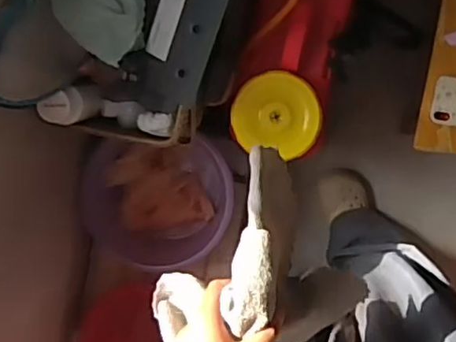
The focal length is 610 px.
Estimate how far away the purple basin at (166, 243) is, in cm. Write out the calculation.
Opposite edges: (80, 205), (234, 205)
True span ≈ 26.6 cm
Span in the image = 234 - 80 = 154 px
Depth = focal length * true span / span in the image = 610 * 26.6 / 154 = 105.4 cm
